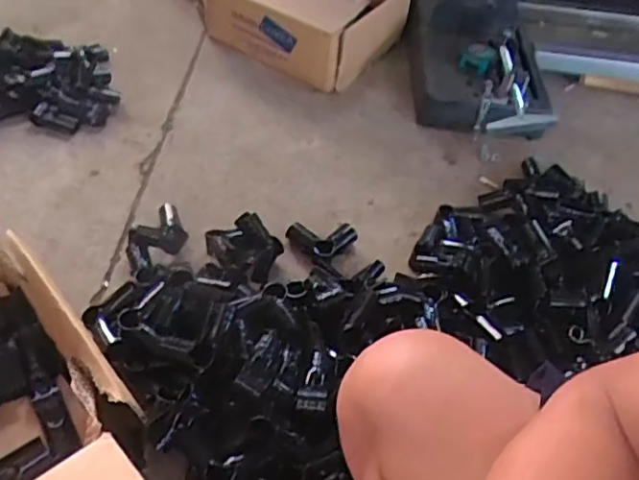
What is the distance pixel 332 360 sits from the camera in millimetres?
757

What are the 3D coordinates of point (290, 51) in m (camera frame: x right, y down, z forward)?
(-0.067, -0.433, 1.417)

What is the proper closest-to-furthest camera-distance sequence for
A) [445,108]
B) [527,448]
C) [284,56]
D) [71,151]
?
[527,448] < [71,151] < [445,108] < [284,56]

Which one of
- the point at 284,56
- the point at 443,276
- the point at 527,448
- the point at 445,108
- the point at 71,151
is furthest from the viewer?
the point at 284,56

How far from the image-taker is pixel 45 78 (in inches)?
48.27

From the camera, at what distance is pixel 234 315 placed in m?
0.745

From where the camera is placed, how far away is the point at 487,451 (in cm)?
42.8

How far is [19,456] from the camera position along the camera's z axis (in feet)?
2.209

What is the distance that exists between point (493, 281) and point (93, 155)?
73.8 cm

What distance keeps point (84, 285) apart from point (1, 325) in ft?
0.600

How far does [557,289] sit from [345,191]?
0.392 m

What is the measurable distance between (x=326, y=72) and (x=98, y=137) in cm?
63.8

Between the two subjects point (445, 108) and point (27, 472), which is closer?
point (27, 472)

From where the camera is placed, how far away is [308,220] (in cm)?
103.7

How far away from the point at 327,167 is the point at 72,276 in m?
0.486

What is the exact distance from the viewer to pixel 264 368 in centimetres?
68.1

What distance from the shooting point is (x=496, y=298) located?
890 millimetres

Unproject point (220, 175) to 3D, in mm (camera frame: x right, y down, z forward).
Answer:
(-173, -113, 1075)

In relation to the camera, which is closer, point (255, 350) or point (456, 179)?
point (255, 350)

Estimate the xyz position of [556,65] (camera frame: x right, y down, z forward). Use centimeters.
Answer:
(57.8, -42.6, 150.9)

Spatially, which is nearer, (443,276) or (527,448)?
(527,448)

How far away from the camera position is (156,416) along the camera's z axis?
2.353ft

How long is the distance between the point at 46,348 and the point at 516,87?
952 mm
